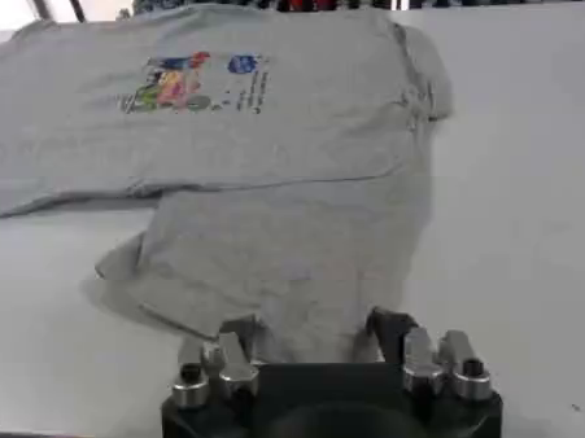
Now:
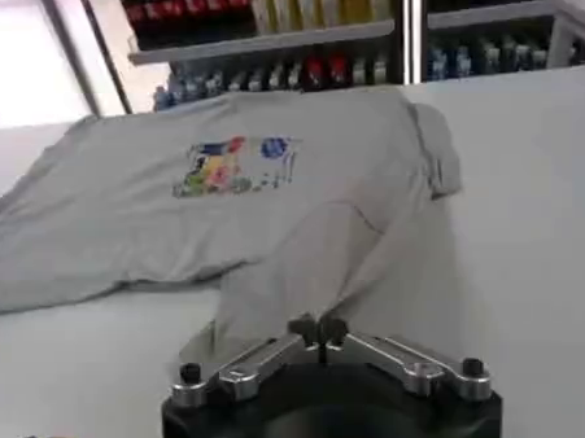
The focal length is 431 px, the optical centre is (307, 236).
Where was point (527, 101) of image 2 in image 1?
[525, 33]
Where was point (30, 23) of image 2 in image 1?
out of view
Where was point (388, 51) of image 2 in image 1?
out of view
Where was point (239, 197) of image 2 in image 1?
[196, 115]
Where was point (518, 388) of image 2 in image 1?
[496, 332]
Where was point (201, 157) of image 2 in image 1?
[158, 71]
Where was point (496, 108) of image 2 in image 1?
[491, 38]
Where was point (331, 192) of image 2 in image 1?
[302, 114]
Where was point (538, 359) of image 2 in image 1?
[521, 302]
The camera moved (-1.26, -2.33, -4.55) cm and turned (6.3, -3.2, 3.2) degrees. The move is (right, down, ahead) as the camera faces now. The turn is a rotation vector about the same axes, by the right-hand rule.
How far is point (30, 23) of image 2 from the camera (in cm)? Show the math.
Match in image 1: out of view, so can't triangulate
Depth ≈ 208.6 cm
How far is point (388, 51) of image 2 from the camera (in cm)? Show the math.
Match in image 1: out of view, so can't triangulate
Depth ≈ 146.8 cm
